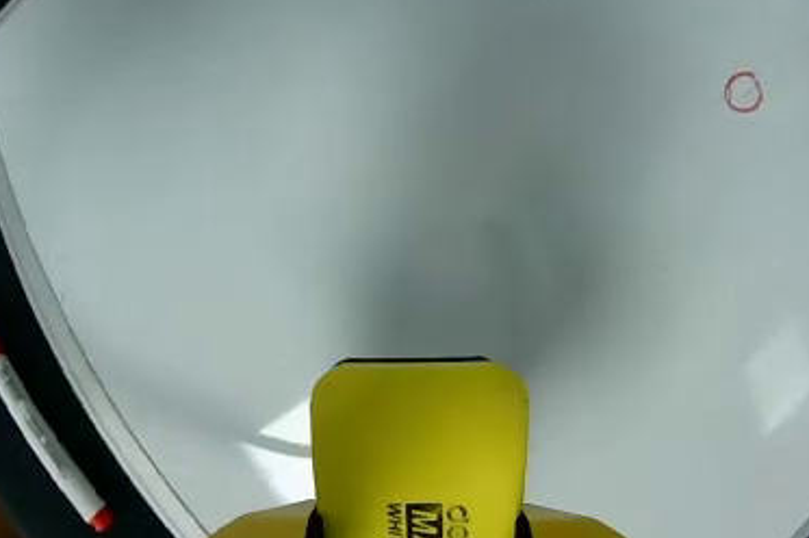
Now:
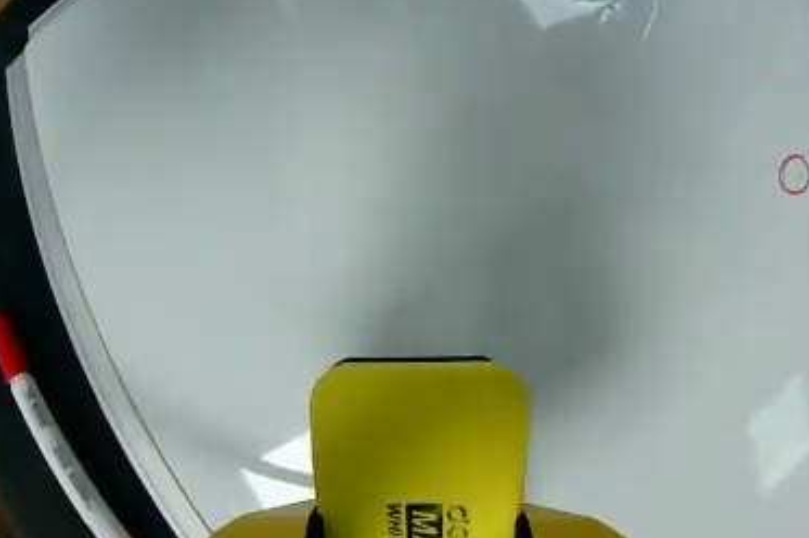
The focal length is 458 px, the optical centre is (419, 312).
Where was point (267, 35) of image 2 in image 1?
[217, 10]
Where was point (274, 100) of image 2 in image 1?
[226, 72]
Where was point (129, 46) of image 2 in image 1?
[83, 38]
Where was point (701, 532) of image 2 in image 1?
[699, 482]
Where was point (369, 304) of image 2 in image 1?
[334, 266]
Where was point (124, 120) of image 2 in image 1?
[84, 110]
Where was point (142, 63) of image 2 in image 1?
[97, 53]
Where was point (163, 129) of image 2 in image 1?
[121, 114]
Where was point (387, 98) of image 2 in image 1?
[339, 58]
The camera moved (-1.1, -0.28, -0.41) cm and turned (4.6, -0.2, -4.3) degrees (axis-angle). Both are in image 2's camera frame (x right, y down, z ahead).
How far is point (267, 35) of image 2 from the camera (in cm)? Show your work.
Match in image 1: (217, 10)
Lens distortion: too large to triangulate
Depth by eye ≈ 17.2 cm
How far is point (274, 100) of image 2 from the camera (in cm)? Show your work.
Match in image 1: (226, 72)
Lens distortion: too large to triangulate
Depth by eye ≈ 17.1 cm
